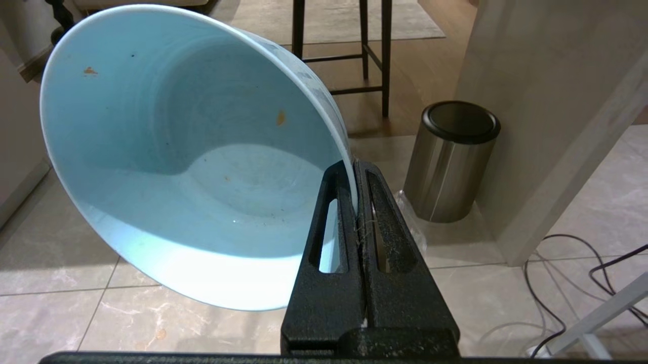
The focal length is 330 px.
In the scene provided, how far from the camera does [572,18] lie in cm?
63.1

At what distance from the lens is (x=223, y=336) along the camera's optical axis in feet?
2.607

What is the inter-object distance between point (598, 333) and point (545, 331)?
0.123m

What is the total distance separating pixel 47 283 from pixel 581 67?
1.396 m

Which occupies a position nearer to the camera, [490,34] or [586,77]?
[586,77]

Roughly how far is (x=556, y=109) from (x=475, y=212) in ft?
1.409

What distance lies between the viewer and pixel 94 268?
92.9 cm

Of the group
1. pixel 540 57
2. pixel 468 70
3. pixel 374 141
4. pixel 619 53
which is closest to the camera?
pixel 619 53

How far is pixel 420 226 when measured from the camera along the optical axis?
1022mm

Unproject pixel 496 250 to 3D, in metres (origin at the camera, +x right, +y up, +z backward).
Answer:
(0.502, -0.190, -0.945)

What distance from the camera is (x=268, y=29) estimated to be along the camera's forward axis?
7.400 ft

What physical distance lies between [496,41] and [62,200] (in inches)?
58.21

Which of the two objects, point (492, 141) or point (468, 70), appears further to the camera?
point (468, 70)

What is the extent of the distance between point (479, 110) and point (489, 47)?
187 mm

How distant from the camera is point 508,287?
0.865 m

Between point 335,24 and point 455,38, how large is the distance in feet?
2.728

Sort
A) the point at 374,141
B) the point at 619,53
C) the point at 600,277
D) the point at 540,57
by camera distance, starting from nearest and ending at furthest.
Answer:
the point at 619,53 < the point at 540,57 < the point at 600,277 < the point at 374,141

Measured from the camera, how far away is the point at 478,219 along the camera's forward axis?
1.019m

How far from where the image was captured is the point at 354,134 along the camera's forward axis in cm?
139.0

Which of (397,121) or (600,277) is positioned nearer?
(600,277)

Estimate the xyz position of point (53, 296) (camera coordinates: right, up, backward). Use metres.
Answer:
(-0.735, -0.299, -0.876)

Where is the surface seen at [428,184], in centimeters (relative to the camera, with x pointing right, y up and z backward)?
(30.5, 0.2, -95.7)

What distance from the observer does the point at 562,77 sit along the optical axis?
2.185 ft
